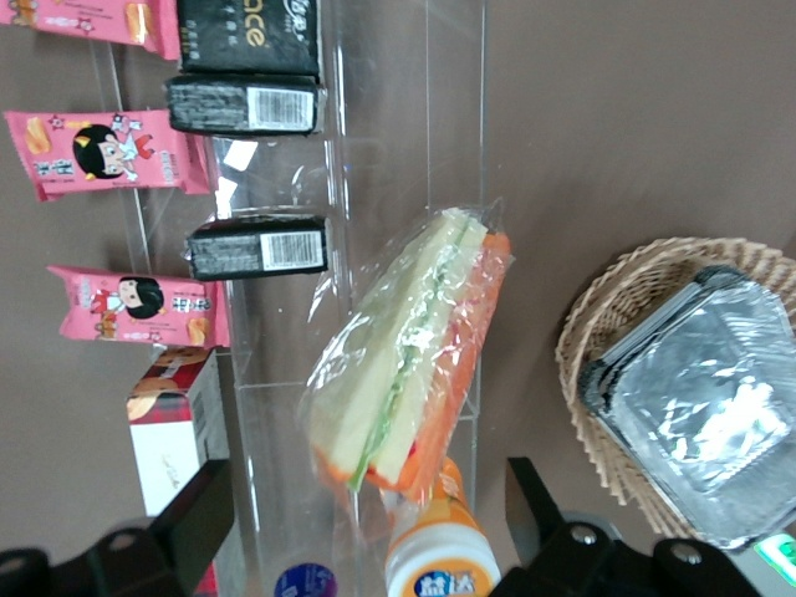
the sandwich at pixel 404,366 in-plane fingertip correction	Right by 10 millimetres / up by 21 millimetres
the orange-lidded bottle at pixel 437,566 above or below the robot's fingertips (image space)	Below
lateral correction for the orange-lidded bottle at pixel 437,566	Right
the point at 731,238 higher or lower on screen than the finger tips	Higher
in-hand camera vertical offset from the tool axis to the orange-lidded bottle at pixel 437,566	Down by 77 millimetres
